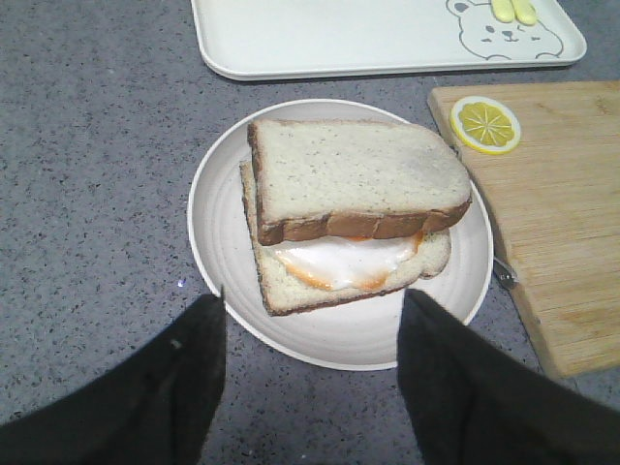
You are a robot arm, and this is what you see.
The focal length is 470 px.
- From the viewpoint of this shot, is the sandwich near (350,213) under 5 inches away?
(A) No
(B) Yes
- (A)
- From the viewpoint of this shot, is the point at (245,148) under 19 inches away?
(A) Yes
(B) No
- (A)
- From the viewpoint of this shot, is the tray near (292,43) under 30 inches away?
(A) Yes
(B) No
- (A)
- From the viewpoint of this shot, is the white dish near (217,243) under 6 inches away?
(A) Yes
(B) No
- (B)
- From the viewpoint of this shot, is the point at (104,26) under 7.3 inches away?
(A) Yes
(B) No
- (B)
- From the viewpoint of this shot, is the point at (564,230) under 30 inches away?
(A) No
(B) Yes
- (B)
